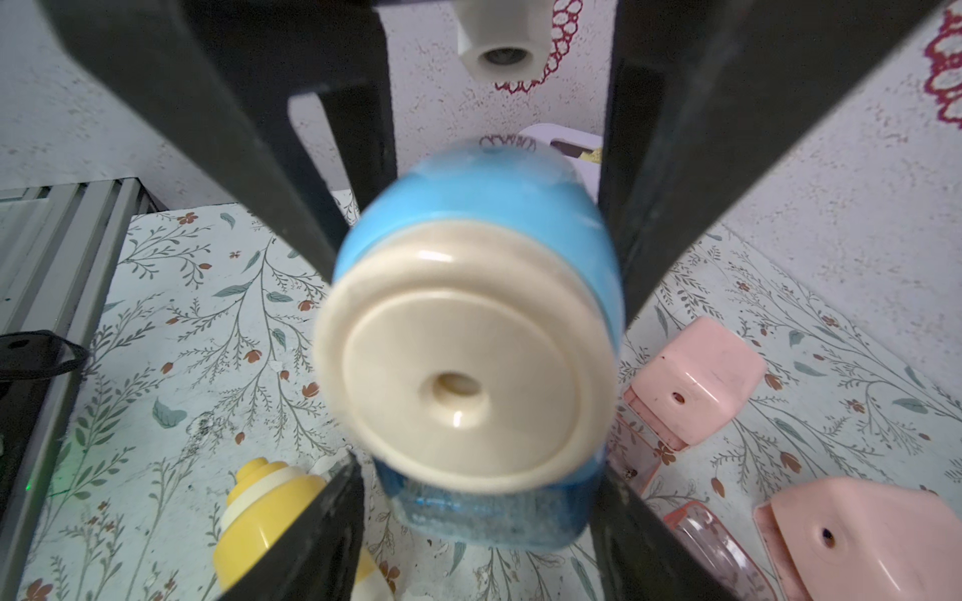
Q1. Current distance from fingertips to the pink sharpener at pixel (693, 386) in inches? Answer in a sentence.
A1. The pink sharpener at pixel (693, 386) is located 7.1 inches from the end effector's fingertips.

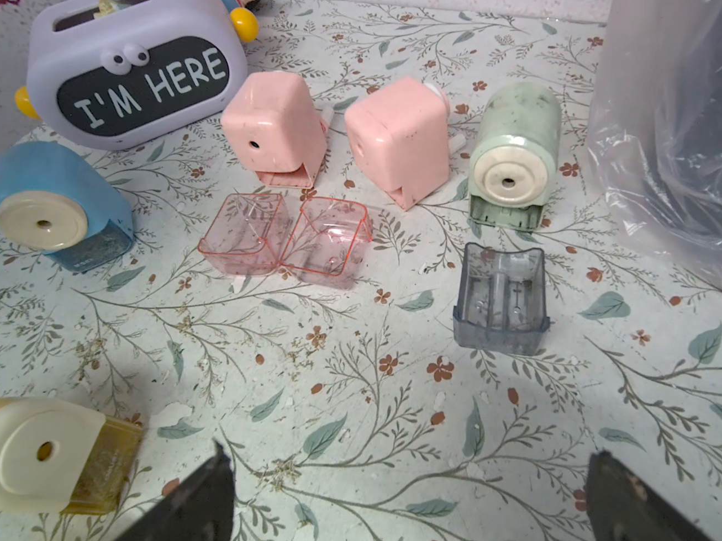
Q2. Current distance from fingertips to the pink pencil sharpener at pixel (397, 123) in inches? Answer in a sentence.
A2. The pink pencil sharpener at pixel (397, 123) is located 8.7 inches from the end effector's fingertips.

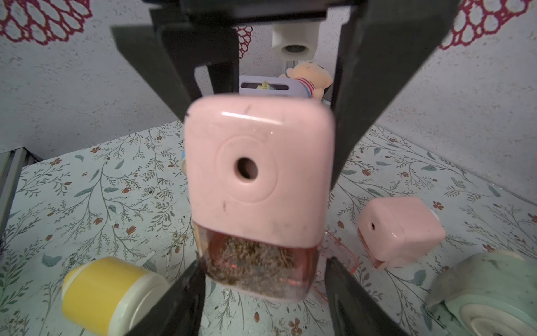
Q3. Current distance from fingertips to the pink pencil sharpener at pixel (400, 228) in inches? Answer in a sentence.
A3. The pink pencil sharpener at pixel (400, 228) is located 6.9 inches from the end effector's fingertips.

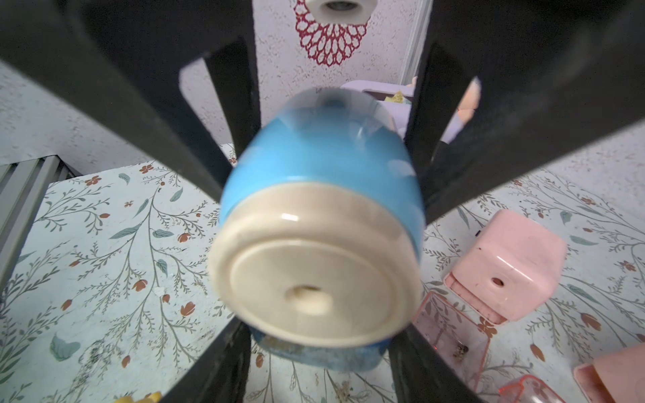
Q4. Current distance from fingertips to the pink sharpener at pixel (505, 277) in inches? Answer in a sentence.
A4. The pink sharpener at pixel (505, 277) is located 6.2 inches from the end effector's fingertips.

